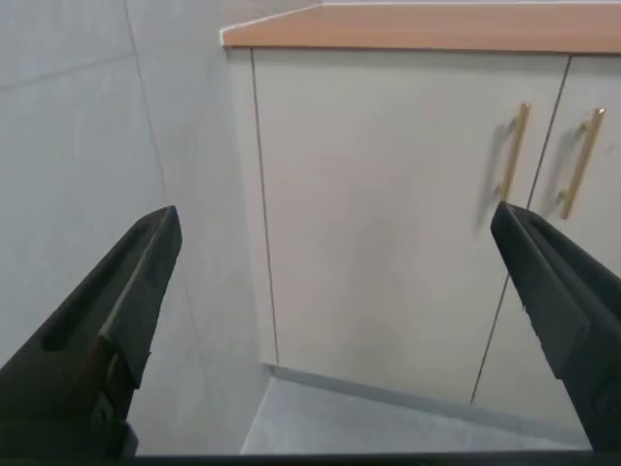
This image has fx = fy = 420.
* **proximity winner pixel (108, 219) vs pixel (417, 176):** pixel (108, 219)
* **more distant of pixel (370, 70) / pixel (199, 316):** pixel (199, 316)
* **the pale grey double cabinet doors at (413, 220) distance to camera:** 65.6 cm
